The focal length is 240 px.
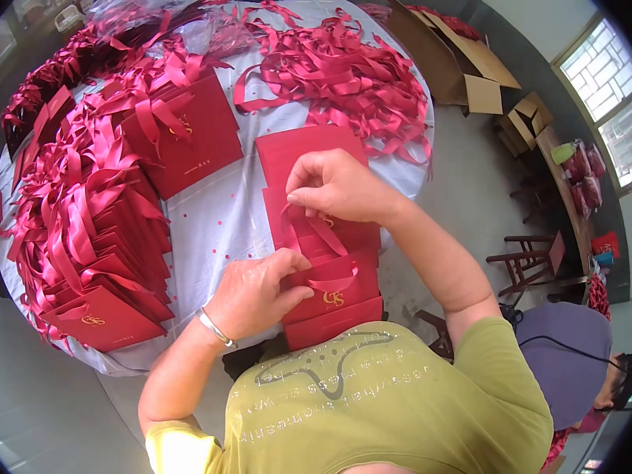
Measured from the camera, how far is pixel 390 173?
1.276ft

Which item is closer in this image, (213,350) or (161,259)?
(213,350)

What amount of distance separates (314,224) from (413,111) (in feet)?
1.02

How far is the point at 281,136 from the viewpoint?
0.35 meters

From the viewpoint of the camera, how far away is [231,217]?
0.31 metres

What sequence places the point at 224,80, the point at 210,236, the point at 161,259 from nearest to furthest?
the point at 161,259 < the point at 210,236 < the point at 224,80

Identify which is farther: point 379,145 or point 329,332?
point 379,145

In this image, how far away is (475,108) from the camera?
830mm

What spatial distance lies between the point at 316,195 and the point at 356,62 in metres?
0.31

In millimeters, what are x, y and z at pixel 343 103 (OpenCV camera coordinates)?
(50, -235, 380)

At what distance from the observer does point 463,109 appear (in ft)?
6.00

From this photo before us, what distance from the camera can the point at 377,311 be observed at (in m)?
0.33

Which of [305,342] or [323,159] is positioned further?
[305,342]

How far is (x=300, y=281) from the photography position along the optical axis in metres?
0.27

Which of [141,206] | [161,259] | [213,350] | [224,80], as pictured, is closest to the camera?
[213,350]

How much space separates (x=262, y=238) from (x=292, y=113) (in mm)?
226

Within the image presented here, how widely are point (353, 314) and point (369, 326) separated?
42 mm

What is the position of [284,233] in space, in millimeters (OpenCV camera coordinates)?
(-37, -4, 285)

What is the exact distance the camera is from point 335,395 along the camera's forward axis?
206mm

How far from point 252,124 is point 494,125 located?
2.41 metres

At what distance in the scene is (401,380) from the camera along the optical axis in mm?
195

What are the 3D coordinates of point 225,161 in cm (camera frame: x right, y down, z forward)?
(-13.3, -11.3, 33.0)

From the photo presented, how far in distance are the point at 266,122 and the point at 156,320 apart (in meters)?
0.34
